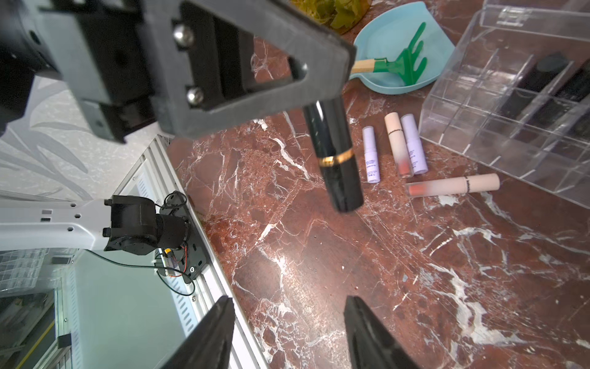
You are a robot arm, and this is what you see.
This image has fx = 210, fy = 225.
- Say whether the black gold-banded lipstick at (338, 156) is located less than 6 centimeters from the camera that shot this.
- No.
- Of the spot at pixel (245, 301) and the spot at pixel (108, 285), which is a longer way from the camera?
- The spot at pixel (108, 285) is further away.
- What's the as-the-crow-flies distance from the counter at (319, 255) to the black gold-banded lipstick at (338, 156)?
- My estimate is 24.5 centimeters.
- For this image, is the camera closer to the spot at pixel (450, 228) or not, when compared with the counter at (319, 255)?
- Yes.
